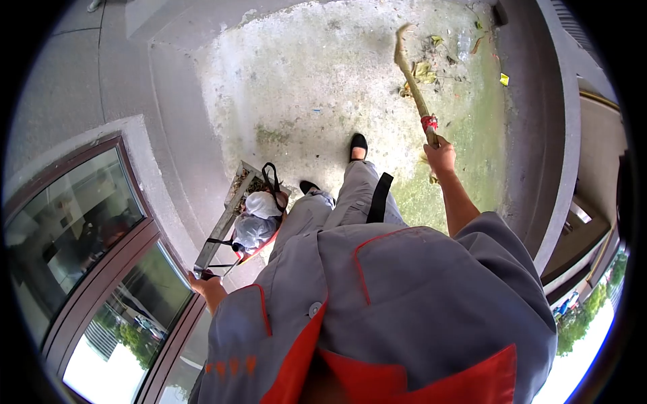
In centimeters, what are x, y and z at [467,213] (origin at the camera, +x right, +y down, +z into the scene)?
(27.3, 2.1, 30.4)

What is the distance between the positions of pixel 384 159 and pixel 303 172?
471 mm

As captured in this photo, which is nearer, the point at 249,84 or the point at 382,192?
the point at 382,192

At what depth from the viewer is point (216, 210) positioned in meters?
1.248

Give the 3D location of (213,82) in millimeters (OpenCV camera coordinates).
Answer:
(-634, -731, 987)

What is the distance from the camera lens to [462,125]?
0.926 m

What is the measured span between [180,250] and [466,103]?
1932 millimetres

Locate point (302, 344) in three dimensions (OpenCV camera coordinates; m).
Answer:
(-0.011, 0.109, 0.131)

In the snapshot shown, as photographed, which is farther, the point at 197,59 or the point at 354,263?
the point at 197,59

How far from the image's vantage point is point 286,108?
3.384ft

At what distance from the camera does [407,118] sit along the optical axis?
975 mm

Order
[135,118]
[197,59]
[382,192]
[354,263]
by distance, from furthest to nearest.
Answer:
[197,59] > [135,118] > [382,192] > [354,263]

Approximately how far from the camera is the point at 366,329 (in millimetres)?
137

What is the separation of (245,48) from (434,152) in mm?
1117

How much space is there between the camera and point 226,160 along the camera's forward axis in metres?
1.206

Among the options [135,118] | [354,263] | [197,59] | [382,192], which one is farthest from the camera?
[197,59]

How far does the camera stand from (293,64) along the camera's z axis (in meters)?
0.913

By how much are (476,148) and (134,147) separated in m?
2.035

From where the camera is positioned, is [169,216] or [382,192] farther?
[169,216]

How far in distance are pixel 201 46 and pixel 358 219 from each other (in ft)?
4.595

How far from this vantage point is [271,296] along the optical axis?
211 mm

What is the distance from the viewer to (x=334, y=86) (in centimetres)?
95.6

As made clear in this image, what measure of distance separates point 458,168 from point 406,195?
1.264ft
